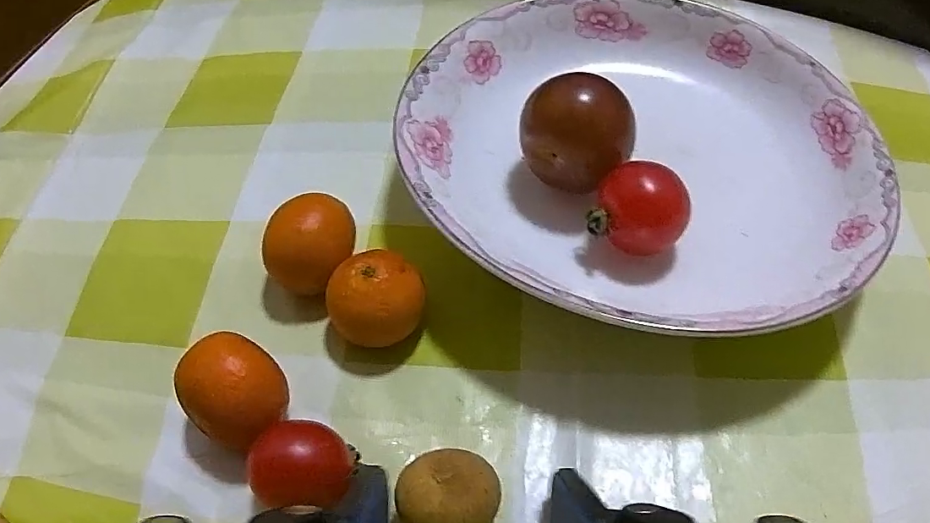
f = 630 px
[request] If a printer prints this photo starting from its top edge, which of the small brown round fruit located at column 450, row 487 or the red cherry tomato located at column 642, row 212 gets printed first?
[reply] The red cherry tomato
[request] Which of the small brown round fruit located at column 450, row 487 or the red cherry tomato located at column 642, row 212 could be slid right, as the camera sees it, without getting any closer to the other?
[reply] The red cherry tomato
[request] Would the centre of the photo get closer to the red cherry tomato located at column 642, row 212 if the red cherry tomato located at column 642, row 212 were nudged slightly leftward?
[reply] Yes
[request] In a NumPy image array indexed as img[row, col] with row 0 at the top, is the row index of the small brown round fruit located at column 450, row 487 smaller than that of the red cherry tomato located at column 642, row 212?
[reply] No
